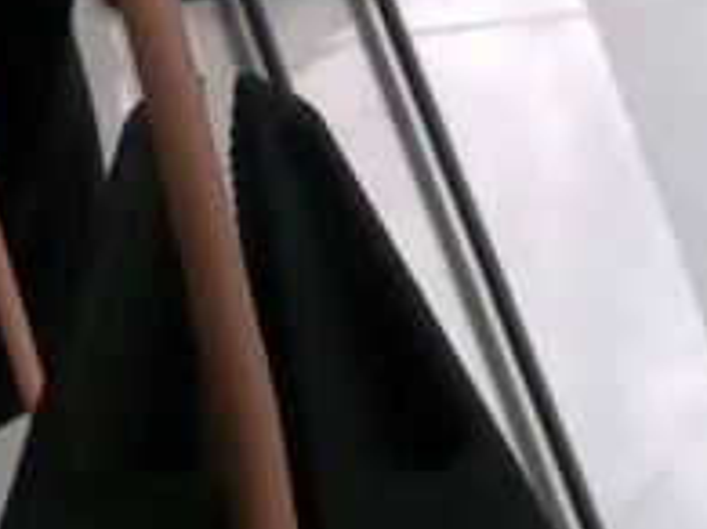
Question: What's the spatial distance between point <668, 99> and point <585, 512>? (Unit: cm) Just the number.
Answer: 44.5

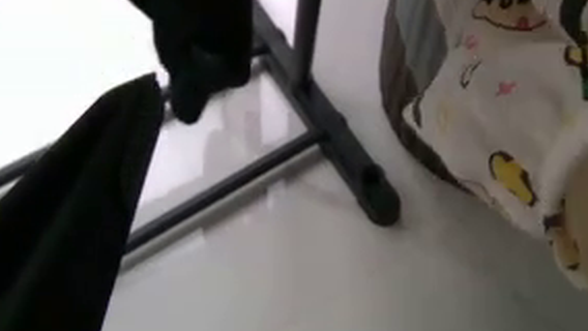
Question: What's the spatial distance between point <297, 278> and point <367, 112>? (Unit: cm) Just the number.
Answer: 22.6

